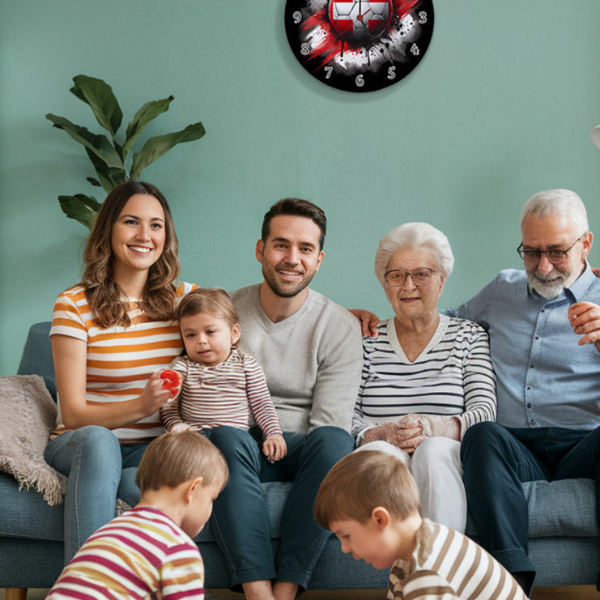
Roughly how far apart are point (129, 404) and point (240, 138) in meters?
1.38

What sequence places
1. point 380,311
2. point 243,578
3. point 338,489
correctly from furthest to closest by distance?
point 380,311 → point 243,578 → point 338,489

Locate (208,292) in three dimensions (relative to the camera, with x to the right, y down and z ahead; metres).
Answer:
(-0.23, -0.02, 2.38)

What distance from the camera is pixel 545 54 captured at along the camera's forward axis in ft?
10.8

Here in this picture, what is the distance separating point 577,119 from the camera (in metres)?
3.27

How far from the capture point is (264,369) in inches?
97.0

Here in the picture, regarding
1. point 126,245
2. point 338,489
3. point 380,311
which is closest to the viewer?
point 338,489

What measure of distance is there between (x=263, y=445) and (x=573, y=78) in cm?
187

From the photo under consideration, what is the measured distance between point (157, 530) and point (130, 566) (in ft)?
0.21

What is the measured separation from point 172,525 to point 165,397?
0.77 m

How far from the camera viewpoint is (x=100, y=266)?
7.83 feet

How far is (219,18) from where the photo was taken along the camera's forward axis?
11.0 feet

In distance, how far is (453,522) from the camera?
2.04 metres

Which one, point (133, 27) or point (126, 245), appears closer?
point (126, 245)

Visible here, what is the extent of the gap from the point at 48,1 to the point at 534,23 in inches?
67.9

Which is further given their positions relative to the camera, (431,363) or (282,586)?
(431,363)

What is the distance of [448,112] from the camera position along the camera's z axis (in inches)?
130

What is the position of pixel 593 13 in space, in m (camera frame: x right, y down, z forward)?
(1.04, -1.01, 3.27)

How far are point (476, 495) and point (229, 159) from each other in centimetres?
174

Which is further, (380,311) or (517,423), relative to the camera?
(380,311)

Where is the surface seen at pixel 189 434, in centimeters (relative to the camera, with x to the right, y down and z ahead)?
(-18, 22, 152)

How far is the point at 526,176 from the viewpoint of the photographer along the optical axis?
10.7 ft

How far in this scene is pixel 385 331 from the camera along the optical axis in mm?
2528
